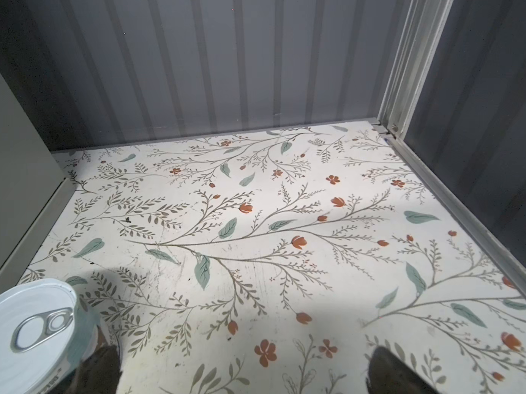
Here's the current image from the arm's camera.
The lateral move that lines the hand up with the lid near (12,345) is 13 centimeters to the left.
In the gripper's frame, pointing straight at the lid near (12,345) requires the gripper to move down.
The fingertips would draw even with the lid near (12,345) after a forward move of 4 centimeters.
